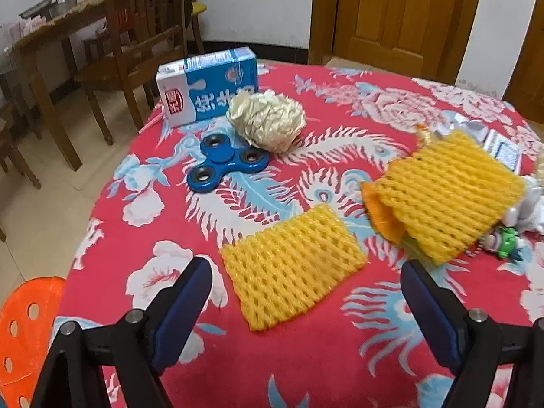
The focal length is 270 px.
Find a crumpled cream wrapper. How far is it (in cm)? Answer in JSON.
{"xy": [268, 121], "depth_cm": 20.6}
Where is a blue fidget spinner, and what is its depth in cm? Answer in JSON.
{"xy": [229, 166], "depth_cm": 21.7}
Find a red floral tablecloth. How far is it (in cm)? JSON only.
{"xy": [311, 370], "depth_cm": 12.3}
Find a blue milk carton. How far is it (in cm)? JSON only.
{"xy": [209, 86], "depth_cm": 25.2}
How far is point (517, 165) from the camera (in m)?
0.224
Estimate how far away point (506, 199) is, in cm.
13.3
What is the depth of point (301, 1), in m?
1.402
